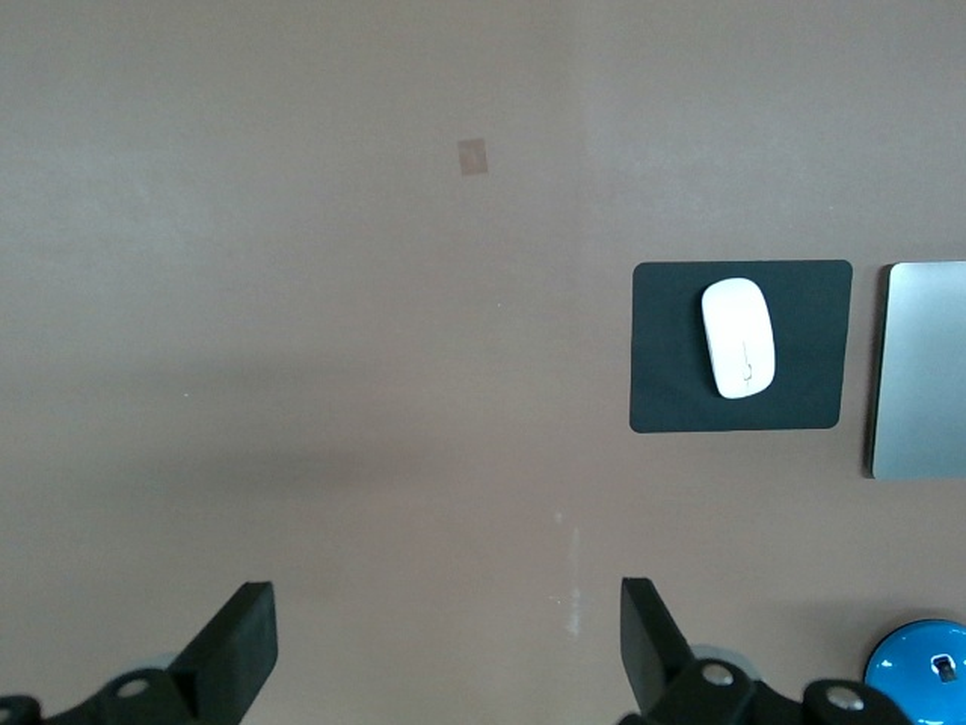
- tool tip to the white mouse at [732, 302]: 448 millimetres
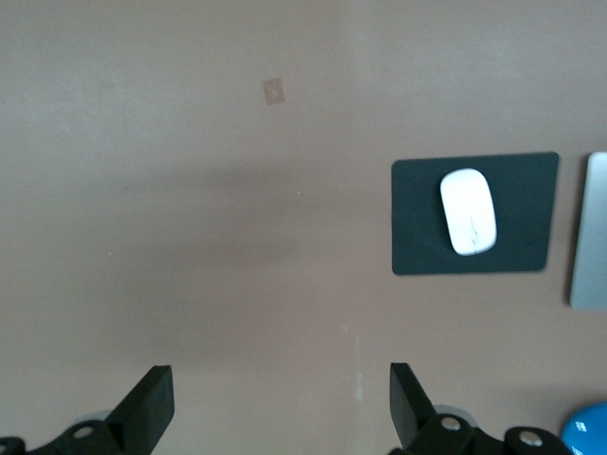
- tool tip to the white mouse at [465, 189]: 377 millimetres
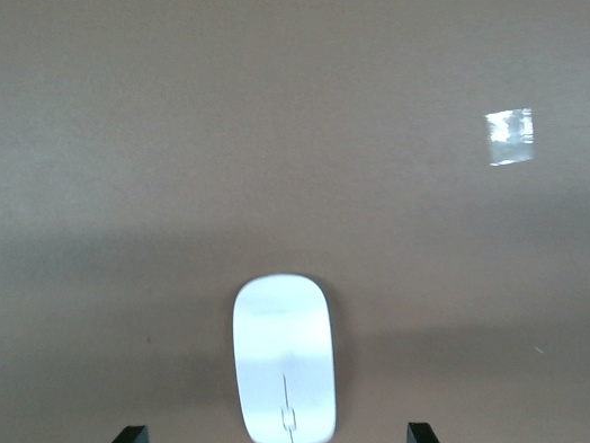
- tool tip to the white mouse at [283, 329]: 99 millimetres
